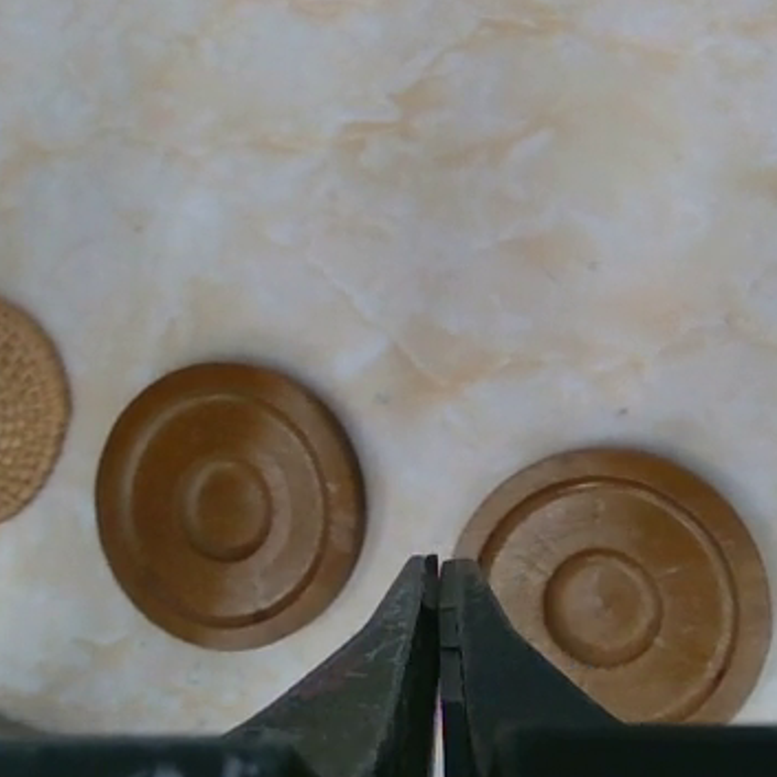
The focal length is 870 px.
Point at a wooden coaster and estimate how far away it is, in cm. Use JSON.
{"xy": [619, 562], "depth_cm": 29.4}
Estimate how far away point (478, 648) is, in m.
0.098
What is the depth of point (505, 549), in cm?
30.1
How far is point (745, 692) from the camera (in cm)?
28.2
